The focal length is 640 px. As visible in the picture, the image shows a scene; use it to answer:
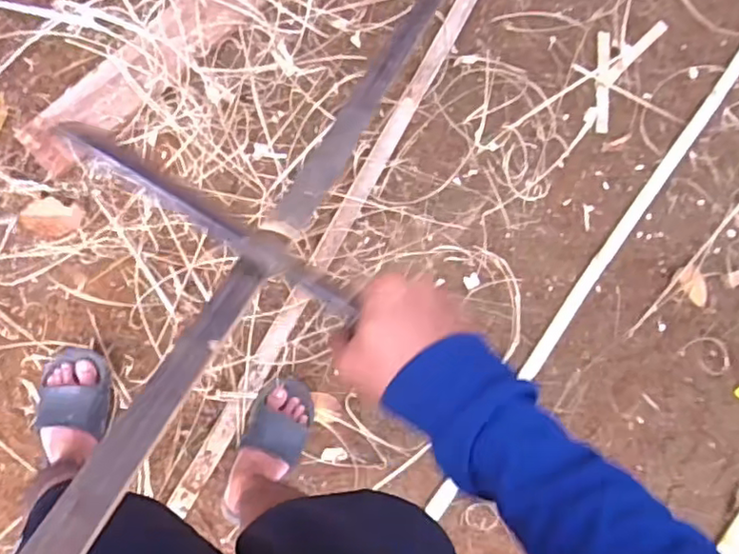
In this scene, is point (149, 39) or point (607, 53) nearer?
point (149, 39)

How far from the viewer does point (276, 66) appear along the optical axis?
123.7cm

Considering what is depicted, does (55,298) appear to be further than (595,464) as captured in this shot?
Yes

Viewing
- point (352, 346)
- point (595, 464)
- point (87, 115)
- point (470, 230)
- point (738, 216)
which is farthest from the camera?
point (738, 216)

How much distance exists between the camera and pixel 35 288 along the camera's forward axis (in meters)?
1.182

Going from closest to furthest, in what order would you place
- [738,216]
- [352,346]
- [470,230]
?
[352,346] → [470,230] → [738,216]

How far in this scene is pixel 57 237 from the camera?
1181mm

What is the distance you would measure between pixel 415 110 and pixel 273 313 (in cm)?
49.4

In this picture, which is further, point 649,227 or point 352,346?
point 649,227

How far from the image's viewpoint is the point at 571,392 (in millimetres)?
1374

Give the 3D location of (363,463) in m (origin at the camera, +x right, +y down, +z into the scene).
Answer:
(-0.012, 0.376, 1.282)

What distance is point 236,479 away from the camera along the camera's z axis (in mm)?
1198

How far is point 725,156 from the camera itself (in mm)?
1489

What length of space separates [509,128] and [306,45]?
0.452m

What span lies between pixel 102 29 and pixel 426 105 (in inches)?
24.50

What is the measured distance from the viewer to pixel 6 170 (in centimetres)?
118.5

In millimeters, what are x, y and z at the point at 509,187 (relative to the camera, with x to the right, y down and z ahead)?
(295, -189, 1362)

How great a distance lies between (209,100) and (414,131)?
0.403m

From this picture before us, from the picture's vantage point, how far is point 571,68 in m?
1.403

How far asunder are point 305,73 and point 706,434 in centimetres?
121.6

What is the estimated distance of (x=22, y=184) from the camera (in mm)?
1183

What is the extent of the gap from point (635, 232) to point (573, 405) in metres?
0.417

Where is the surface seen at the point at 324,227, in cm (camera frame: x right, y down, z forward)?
(-8.8, -9.7, 126.1)
